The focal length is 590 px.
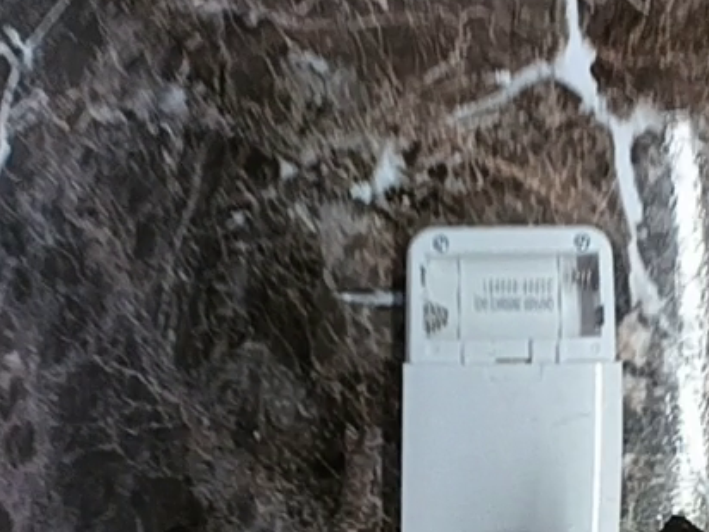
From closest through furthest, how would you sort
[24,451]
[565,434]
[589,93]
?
[565,434] → [589,93] → [24,451]

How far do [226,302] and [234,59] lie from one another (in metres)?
0.082

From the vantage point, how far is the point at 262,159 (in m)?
0.181

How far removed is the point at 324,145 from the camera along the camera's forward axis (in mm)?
177

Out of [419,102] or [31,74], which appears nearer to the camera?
[419,102]

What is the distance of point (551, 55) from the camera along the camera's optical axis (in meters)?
0.167

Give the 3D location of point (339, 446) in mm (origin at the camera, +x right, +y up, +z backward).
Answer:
(-5, -50, -160)

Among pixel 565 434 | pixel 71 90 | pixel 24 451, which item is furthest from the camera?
pixel 71 90

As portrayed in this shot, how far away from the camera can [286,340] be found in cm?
16.8

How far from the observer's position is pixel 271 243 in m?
0.175

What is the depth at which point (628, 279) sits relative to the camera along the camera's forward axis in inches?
5.92

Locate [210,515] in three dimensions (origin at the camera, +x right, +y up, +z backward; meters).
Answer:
(-0.044, -0.075, -0.164)

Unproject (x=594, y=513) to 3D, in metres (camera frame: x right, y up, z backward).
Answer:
(0.057, -0.061, -0.126)

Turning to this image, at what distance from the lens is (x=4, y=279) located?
0.645 feet

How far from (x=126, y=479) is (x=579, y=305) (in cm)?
14.5

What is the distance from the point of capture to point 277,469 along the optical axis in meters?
0.162

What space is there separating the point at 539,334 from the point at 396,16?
11.1 cm

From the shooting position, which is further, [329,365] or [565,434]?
[329,365]

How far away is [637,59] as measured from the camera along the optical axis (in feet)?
0.526

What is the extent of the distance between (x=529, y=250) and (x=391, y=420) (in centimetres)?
5.9

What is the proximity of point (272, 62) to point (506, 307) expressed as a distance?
110 millimetres

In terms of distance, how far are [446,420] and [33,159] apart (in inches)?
7.00

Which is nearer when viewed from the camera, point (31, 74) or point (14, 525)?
point (14, 525)
